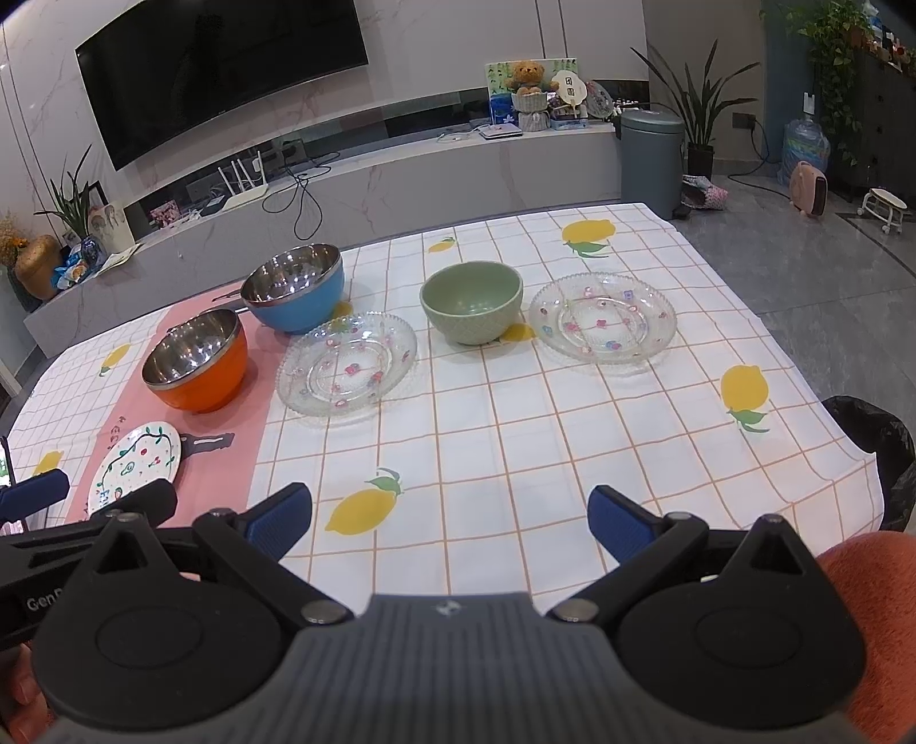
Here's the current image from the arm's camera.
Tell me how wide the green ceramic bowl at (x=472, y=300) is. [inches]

3.9 inches

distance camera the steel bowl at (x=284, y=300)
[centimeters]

43.2 centimeters

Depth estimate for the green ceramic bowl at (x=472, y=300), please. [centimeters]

45.1 centimeters

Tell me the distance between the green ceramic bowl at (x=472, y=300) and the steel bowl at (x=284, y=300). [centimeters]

20.2 centimeters

